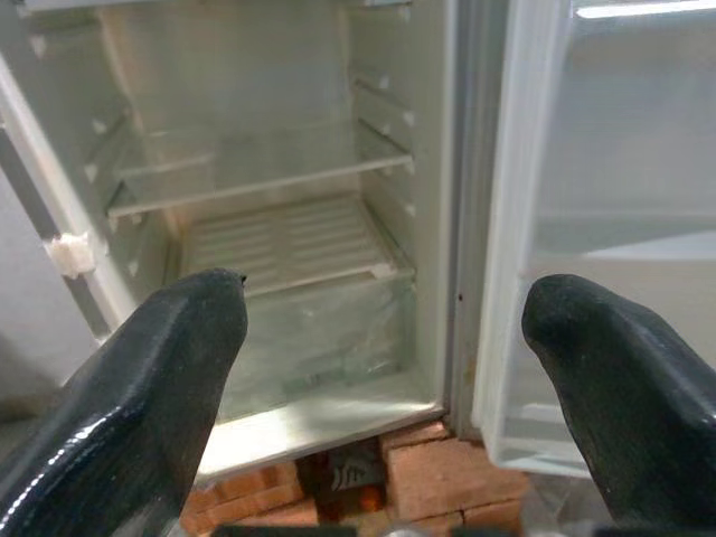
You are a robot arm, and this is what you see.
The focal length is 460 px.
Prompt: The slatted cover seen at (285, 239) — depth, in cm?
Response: 73.9 centimeters

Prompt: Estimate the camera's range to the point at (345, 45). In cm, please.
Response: 73.0 centimeters

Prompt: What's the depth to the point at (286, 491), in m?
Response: 0.776 meters

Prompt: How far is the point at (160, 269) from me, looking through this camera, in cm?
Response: 68.1 centimeters

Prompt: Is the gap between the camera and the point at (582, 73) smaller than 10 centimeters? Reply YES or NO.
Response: NO

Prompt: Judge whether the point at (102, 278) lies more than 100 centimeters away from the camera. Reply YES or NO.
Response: NO

